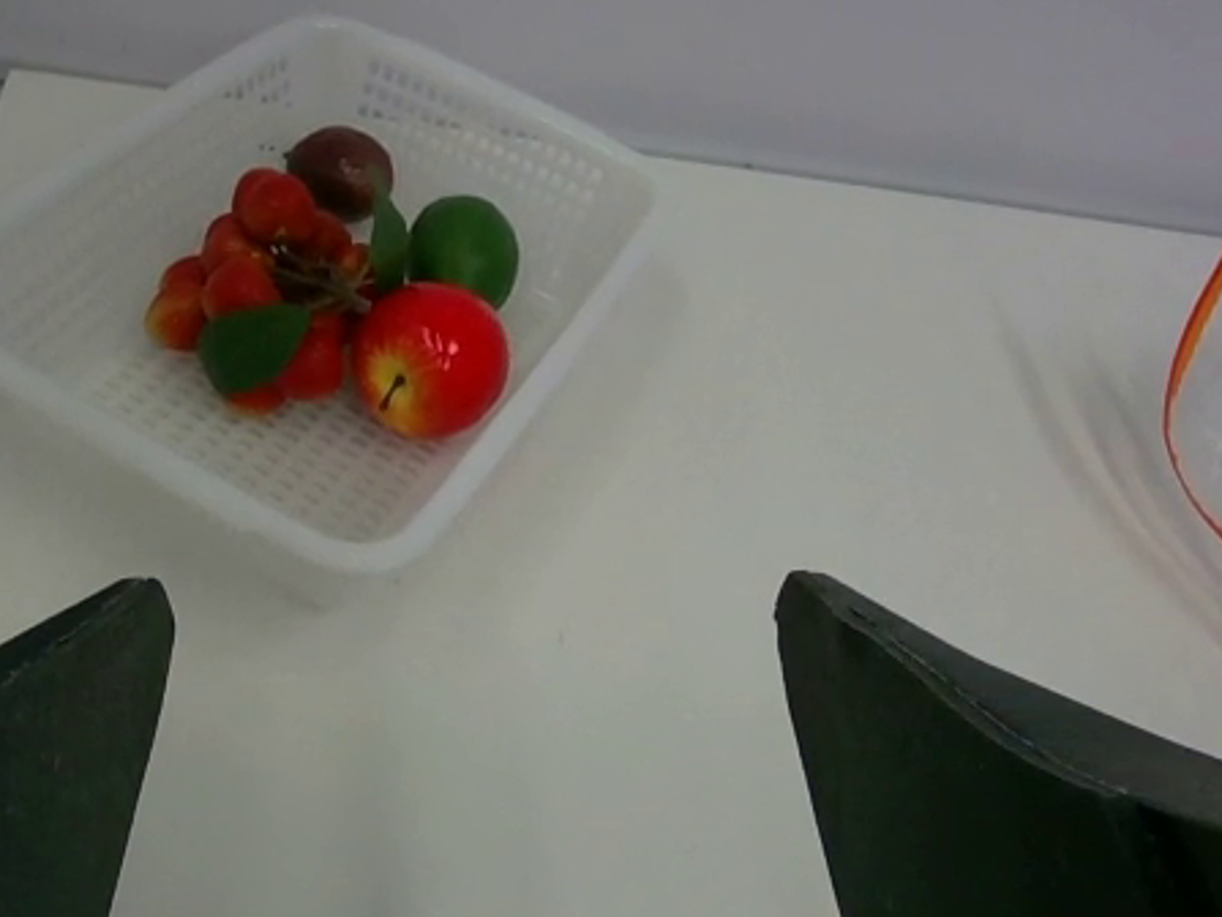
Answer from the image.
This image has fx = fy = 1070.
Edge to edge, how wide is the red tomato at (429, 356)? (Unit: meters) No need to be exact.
0.08
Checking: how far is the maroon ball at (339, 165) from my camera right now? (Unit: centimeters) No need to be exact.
64
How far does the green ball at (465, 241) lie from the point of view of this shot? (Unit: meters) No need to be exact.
0.60
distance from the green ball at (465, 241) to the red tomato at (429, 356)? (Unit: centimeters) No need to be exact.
10
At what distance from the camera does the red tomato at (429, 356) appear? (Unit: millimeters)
531
